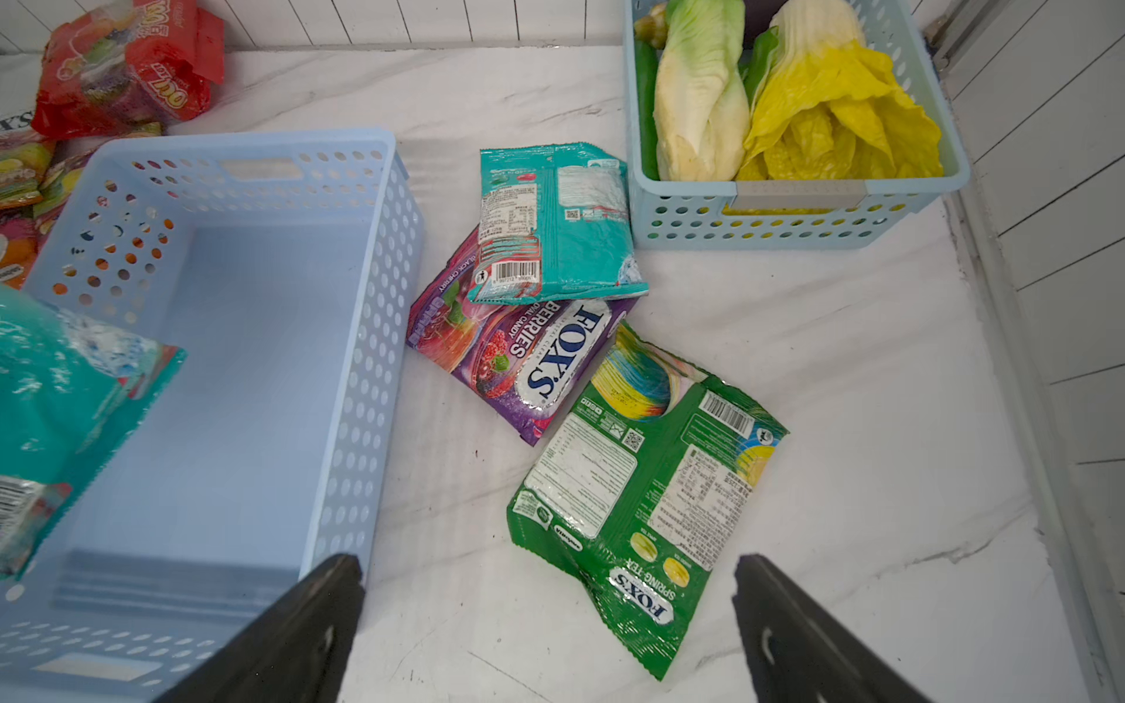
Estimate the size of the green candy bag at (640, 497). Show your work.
True span ≈ 16.1 cm
Edges: (587, 589), (713, 374)
Apparent span = √((713 - 587)² + (589 - 374)²) = 249 px
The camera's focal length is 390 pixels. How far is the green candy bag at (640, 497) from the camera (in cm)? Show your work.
Depth = focal length × true span / apparent span = 390 × 16.1 / 249 = 25.2 cm
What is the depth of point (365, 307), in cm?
25.9
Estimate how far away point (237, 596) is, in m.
0.27
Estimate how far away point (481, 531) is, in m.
0.28
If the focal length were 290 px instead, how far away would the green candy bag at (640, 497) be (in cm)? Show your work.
Depth = focal length × true span / apparent span = 290 × 16.1 / 249 = 18.8 cm
